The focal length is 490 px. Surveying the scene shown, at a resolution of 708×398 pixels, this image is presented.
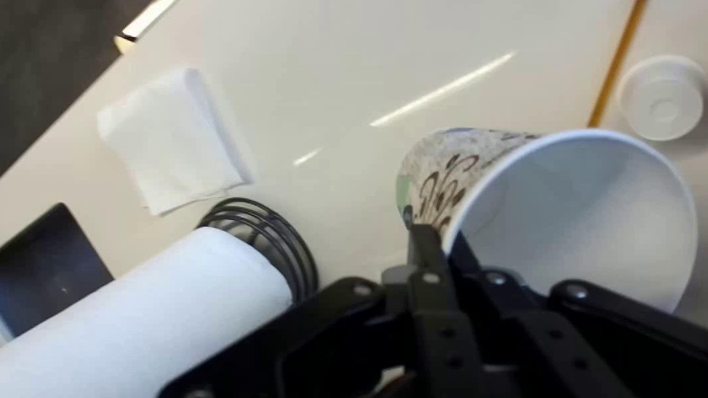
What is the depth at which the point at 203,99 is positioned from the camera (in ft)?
1.695

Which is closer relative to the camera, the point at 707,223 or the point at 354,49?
the point at 707,223

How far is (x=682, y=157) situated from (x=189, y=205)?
1.627 feet

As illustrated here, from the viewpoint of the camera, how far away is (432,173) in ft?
0.663

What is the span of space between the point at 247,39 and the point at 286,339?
416mm

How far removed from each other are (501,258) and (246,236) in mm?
366

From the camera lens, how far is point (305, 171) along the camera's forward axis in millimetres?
492

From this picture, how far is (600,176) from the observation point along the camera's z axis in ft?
0.649

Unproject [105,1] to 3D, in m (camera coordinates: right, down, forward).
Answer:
(-0.923, -0.737, 1.817)

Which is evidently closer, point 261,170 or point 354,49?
point 354,49

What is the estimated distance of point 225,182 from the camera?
0.546m

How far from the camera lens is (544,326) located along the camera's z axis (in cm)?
10.0

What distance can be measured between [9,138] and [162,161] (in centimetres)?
252.5

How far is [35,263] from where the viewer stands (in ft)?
2.887

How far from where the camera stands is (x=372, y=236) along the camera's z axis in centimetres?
48.0

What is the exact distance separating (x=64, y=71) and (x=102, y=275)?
1.701 m

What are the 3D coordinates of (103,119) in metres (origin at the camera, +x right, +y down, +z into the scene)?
(-0.314, -0.100, 0.610)

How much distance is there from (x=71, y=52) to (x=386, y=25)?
6.812ft

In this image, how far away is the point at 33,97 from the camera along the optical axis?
229.8 cm

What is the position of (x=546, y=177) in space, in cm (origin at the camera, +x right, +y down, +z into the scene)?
(8.4, -1.0, 21.5)

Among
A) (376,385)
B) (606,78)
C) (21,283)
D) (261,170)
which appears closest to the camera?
(376,385)

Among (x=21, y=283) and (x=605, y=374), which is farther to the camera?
(x=21, y=283)

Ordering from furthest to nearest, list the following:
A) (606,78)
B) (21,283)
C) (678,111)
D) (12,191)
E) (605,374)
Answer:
1. (21,283)
2. (12,191)
3. (606,78)
4. (678,111)
5. (605,374)
